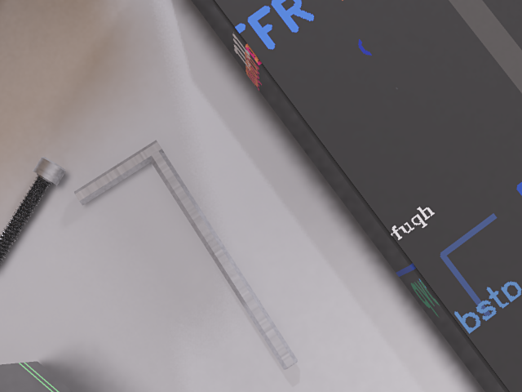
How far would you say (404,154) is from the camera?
322 mm

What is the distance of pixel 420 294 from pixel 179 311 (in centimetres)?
7.9

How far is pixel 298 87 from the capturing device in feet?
1.066

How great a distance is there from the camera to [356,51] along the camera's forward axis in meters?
0.326

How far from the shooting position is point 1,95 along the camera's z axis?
0.361 meters

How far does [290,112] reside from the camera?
1.085 ft

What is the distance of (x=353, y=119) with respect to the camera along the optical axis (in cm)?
32.3

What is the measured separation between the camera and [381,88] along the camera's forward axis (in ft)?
1.065

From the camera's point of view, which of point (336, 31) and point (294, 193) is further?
point (294, 193)

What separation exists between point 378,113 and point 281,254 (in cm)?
6.1

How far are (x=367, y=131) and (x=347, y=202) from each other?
33 millimetres

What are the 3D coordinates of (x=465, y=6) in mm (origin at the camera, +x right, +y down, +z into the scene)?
(63, -59, 328)

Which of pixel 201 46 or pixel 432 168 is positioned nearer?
pixel 432 168

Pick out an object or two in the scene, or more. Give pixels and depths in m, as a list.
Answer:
- bolt (44, 177): 0.348 m

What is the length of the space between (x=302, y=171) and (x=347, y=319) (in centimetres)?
5.2

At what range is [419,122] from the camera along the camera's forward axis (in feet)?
1.060

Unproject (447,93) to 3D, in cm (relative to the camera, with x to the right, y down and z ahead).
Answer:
(5.7, -3.1, 32.4)
